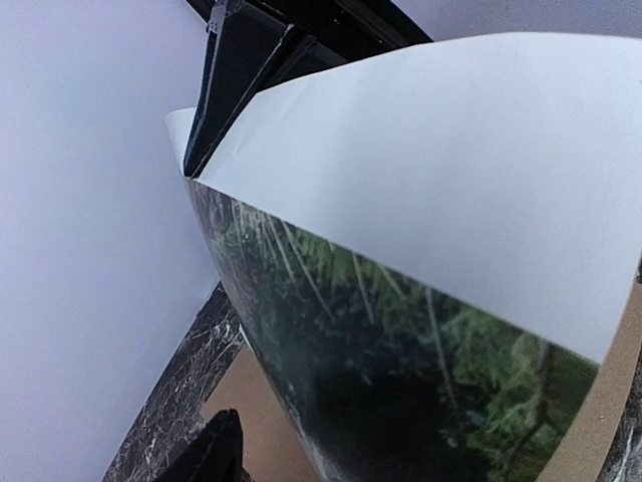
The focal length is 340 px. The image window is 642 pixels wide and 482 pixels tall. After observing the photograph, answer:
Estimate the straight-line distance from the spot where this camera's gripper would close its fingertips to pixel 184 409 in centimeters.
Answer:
42.6

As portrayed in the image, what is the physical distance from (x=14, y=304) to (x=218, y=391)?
343 mm

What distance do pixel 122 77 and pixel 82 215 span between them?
0.23 metres

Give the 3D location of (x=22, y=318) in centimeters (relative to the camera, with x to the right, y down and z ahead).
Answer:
(-44.1, 11.6, 38.6)

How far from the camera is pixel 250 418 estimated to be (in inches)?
13.73

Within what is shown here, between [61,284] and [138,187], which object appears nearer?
[61,284]

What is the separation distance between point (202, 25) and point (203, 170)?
56.6 centimetres

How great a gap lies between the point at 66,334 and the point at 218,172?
49.8 centimetres

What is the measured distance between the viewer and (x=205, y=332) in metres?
0.51

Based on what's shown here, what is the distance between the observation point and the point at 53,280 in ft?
1.38

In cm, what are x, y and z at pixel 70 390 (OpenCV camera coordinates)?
(-39.7, 24.2, 43.3)

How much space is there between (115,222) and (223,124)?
1.490 feet

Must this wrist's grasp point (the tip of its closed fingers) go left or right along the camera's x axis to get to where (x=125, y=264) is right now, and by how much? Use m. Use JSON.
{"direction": "left", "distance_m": 0.301}

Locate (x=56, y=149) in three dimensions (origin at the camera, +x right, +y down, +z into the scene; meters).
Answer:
(-0.386, -0.141, 0.408)

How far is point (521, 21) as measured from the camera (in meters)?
0.30

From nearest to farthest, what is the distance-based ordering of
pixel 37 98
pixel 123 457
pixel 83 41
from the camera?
pixel 37 98 → pixel 83 41 → pixel 123 457

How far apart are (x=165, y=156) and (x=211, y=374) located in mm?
352

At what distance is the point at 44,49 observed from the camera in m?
0.36

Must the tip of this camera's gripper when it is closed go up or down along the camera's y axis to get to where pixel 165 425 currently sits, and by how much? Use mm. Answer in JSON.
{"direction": "down", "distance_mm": 217}

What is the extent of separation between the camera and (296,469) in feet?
0.91

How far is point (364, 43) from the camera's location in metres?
0.11

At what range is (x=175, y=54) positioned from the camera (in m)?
0.51

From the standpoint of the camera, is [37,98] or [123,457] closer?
[37,98]

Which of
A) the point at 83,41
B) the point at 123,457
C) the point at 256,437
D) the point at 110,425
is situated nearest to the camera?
the point at 256,437

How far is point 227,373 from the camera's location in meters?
0.42

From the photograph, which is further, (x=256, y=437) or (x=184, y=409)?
(x=184, y=409)

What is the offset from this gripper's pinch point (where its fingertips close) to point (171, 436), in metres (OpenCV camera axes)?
(-0.202, 0.220, 0.314)
